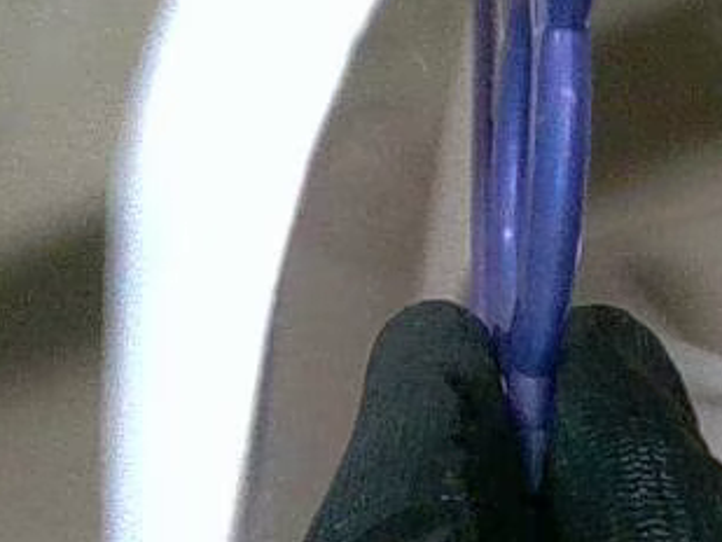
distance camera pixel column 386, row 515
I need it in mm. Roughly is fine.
63 millimetres
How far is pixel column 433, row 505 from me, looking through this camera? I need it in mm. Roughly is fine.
61 millimetres
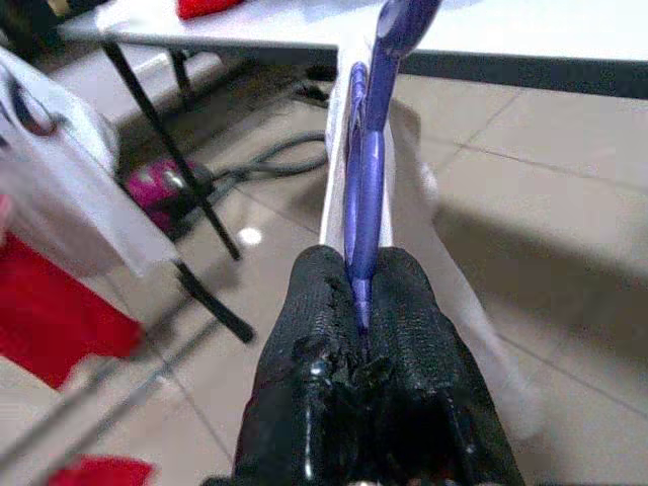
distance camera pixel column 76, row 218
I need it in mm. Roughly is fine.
754 millimetres
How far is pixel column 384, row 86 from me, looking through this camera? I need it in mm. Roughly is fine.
73 millimetres
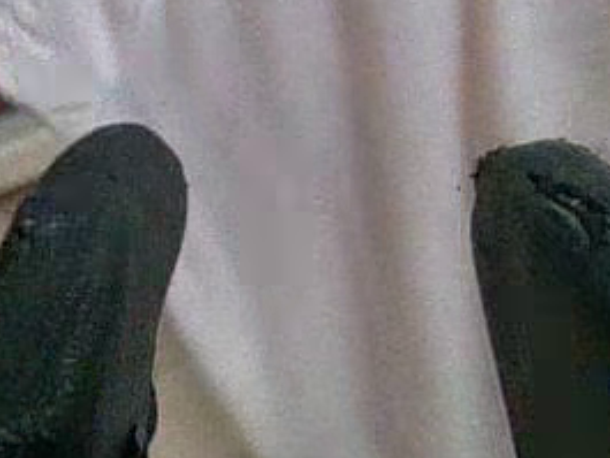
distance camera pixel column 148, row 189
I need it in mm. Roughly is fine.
90 millimetres
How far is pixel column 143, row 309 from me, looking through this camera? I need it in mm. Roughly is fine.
81 millimetres
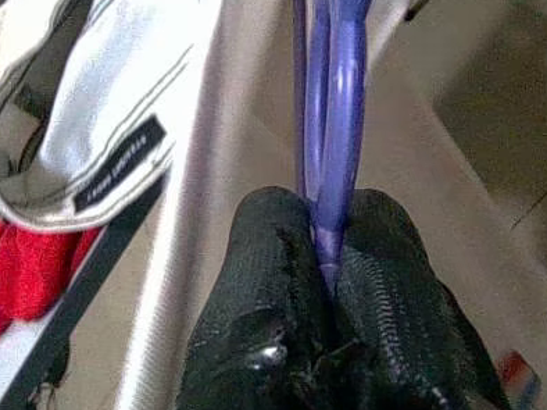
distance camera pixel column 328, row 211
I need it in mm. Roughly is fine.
76 millimetres
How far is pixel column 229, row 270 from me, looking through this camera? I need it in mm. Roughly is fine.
70 millimetres
